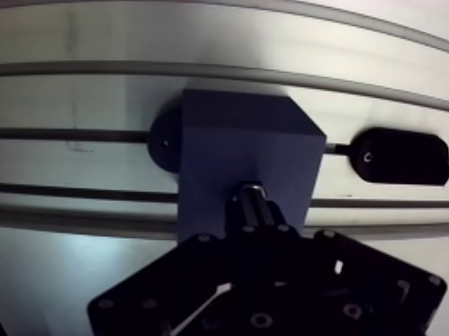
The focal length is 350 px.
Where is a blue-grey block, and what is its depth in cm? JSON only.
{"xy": [253, 138], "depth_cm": 16.9}
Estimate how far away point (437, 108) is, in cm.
23.4
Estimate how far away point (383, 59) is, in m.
0.214
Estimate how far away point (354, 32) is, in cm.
20.6
